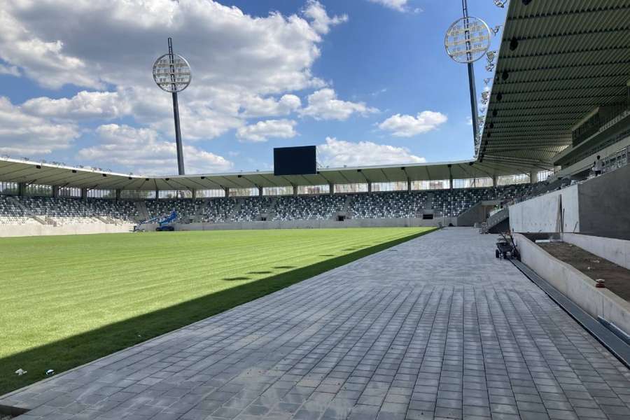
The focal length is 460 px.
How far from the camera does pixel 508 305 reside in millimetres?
8625

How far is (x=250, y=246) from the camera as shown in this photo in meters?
28.6

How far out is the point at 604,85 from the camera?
91.6 feet

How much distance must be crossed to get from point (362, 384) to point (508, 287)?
736 cm

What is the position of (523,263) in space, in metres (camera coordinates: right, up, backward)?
(7.16, -1.84, -15.90)

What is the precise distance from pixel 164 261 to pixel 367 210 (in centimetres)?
6032

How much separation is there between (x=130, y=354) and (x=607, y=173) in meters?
18.3

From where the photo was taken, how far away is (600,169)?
20.5 meters

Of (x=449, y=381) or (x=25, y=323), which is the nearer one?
(x=449, y=381)

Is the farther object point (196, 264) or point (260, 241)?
point (260, 241)

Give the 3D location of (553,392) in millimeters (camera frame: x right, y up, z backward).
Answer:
(2231, -1707, -4328)

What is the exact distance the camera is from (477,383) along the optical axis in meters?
4.59

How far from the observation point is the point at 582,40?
20.6m

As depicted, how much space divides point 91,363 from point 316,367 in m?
2.62

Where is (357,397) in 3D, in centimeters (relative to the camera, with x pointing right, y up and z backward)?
(39, -172, -425)

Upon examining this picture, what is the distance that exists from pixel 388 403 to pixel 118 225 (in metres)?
79.8

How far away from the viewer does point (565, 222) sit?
20781mm

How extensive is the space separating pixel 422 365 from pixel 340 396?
4.34ft

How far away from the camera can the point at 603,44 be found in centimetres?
2122

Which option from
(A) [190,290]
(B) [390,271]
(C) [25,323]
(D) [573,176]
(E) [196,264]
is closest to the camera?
(C) [25,323]

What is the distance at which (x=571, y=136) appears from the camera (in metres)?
43.8

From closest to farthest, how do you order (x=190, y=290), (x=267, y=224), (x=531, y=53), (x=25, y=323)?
(x=25, y=323) → (x=190, y=290) → (x=531, y=53) → (x=267, y=224)

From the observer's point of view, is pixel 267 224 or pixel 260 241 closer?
pixel 260 241
